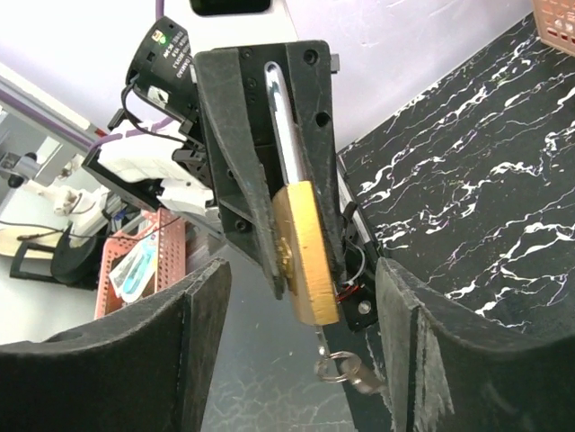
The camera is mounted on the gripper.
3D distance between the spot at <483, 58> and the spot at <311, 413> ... 63.2 centimeters
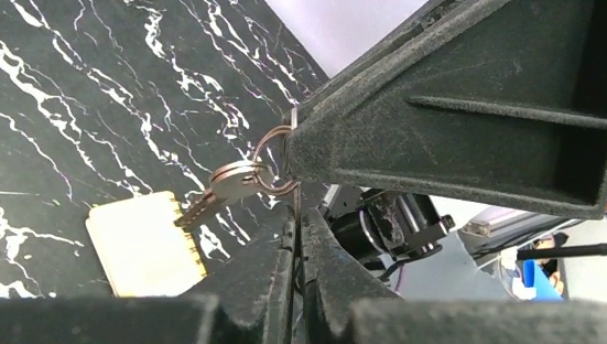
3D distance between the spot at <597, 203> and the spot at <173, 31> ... 50.8 centimeters
